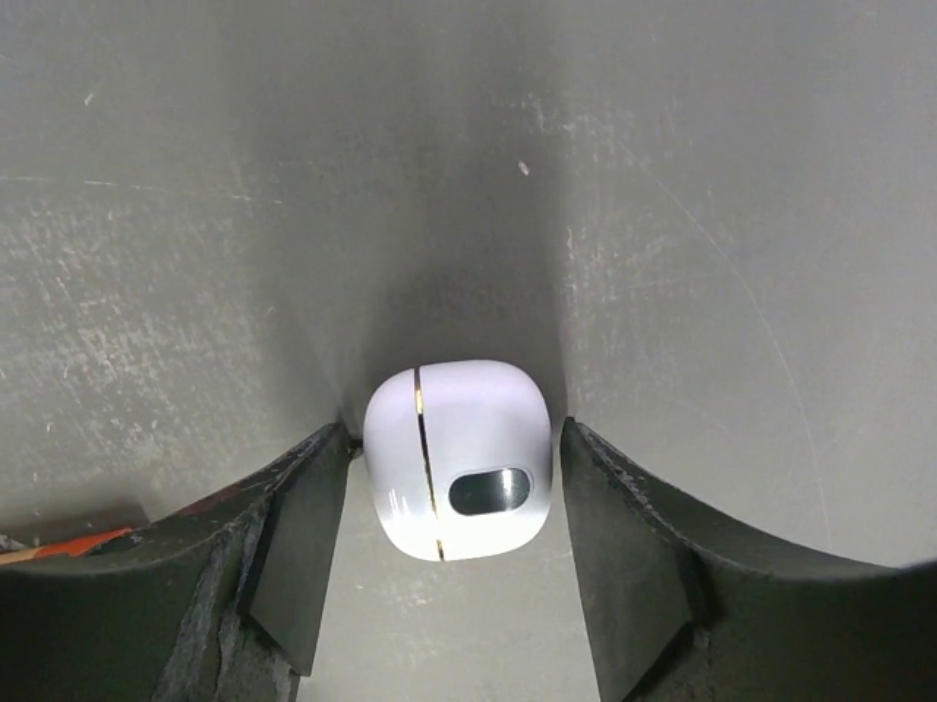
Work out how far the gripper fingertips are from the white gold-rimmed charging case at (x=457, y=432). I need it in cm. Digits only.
1.8
